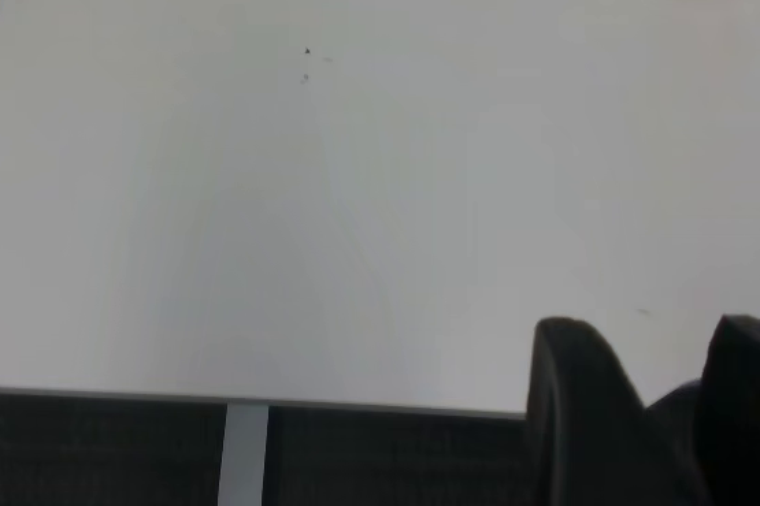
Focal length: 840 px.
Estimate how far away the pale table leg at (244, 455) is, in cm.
114.7
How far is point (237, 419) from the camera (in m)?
1.173
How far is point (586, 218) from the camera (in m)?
0.511
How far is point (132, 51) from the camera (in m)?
0.563
